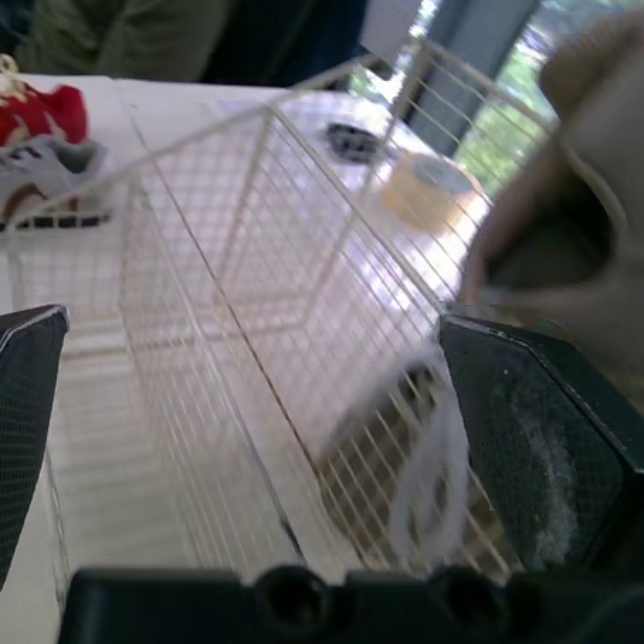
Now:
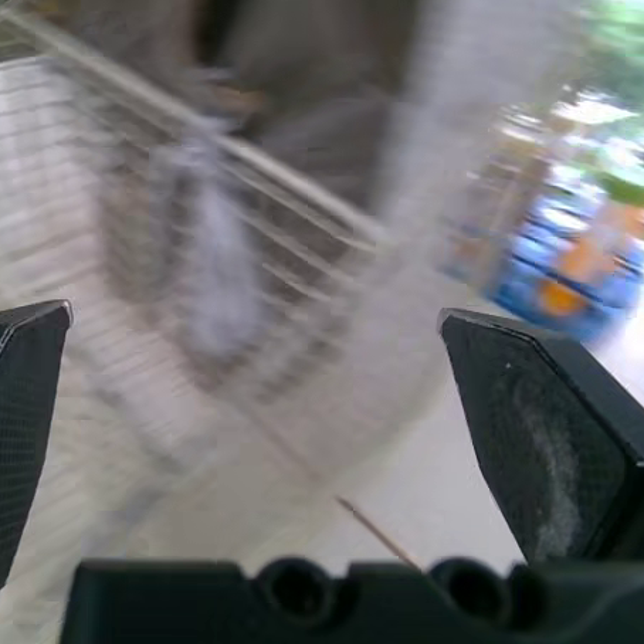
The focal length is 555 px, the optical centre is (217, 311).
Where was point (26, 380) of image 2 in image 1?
on the gripper
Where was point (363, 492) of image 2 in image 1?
out of view
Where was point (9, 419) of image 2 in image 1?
on the gripper
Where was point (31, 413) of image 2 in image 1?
on the gripper
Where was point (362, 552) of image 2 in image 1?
out of view
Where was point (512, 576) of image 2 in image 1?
on the gripper
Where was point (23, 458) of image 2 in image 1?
on the gripper
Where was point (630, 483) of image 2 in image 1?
on the gripper
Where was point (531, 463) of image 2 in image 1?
on the gripper
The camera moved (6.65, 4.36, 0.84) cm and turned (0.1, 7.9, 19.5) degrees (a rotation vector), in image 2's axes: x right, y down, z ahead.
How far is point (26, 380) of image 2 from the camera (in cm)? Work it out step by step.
In image 1: it moves with the camera, so can't triangulate
Estimated depth ≈ 8.1 cm
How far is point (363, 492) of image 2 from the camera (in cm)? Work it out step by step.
In image 1: out of view, so can't triangulate
Estimated depth ≈ 24.8 cm
